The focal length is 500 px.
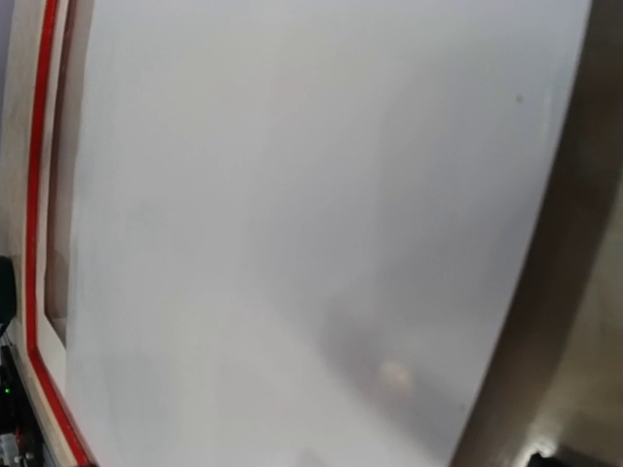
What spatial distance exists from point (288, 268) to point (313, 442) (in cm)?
5.4

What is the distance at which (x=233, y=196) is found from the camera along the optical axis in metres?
0.169

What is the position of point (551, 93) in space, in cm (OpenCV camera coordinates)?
(4.8, -2.8, 9.0)

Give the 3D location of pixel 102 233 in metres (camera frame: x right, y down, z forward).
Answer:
(-0.116, 0.000, 0.271)

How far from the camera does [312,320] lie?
142 millimetres

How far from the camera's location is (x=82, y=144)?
11.80 inches

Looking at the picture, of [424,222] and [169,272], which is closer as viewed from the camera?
[424,222]

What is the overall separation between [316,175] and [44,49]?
315 millimetres

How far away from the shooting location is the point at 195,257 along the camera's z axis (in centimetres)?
19.0

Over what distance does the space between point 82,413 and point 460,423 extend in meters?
0.305

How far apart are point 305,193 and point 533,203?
6.6 cm

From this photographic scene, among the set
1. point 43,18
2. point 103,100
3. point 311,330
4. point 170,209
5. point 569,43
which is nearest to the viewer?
point 569,43

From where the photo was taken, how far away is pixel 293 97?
0.143 m

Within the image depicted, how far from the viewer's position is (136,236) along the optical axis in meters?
0.235

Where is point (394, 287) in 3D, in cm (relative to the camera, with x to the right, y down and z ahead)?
(2.2, 1.3, 12.1)

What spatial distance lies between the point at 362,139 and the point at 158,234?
0.123 metres

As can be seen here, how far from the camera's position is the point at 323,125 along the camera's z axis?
13.5 centimetres

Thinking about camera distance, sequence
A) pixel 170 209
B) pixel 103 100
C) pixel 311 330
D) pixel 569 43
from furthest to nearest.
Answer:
pixel 103 100 > pixel 170 209 > pixel 311 330 > pixel 569 43

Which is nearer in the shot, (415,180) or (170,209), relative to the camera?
(415,180)

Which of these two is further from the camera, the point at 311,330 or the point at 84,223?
the point at 84,223

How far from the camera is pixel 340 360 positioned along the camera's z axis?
0.443 ft

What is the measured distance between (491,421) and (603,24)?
0.085 metres

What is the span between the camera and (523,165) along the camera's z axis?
0.314 feet
